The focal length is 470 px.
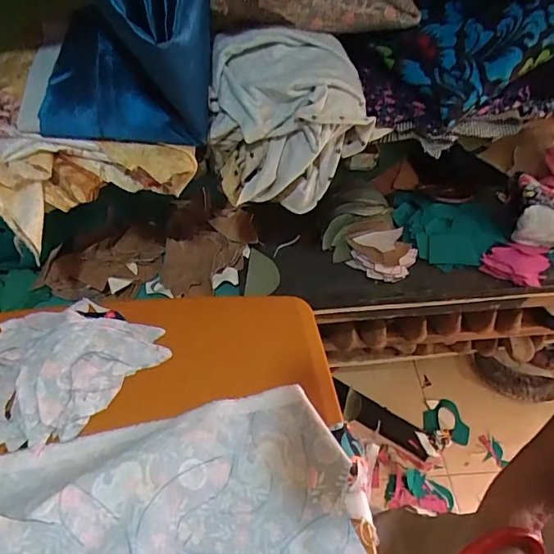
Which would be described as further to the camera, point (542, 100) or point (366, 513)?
point (542, 100)

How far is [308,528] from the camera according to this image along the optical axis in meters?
0.425

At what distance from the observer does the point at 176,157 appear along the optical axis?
1.713 ft

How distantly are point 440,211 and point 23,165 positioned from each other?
0.637m

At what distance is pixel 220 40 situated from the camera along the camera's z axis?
533 mm

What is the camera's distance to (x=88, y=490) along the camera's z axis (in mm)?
422

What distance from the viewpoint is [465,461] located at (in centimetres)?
115.2

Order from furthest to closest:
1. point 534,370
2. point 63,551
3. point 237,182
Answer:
1. point 534,370
2. point 237,182
3. point 63,551

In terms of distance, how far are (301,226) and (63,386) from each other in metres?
0.450

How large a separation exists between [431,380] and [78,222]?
3.249ft

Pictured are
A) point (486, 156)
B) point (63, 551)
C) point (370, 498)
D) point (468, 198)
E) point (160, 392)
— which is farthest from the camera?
point (370, 498)

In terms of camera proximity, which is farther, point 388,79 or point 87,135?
point 388,79

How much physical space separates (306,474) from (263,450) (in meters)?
0.047

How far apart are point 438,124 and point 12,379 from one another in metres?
0.557

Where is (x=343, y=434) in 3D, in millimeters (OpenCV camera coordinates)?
(69, 164, 486)

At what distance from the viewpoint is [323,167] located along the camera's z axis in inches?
22.47

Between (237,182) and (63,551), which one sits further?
(237,182)

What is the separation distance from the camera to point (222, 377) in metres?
0.629

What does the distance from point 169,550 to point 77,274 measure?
425 mm

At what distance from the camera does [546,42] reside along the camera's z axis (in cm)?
52.4

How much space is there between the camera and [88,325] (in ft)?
1.816

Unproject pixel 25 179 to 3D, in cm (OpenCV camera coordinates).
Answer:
(-27.6, -10.7, 51.4)

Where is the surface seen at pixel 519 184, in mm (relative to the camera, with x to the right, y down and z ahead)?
(402, -153, 776)
